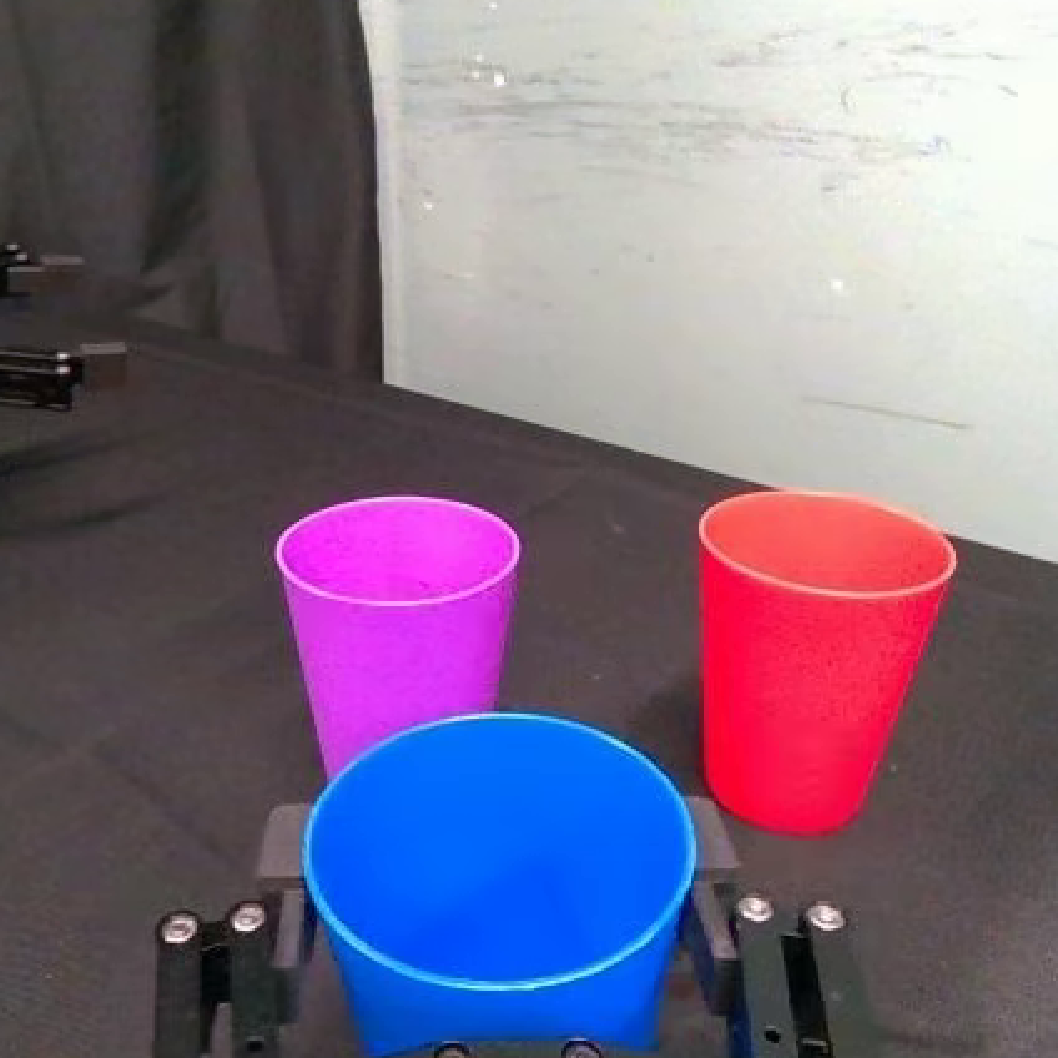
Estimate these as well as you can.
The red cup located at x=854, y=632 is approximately 5.2 centimeters in width.
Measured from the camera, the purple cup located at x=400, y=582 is 29.4 centimeters away.
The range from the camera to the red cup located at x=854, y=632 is 23.5 centimeters.
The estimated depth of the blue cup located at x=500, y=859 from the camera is 18.8 centimeters.
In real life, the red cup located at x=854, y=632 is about 9.6 centimeters long.
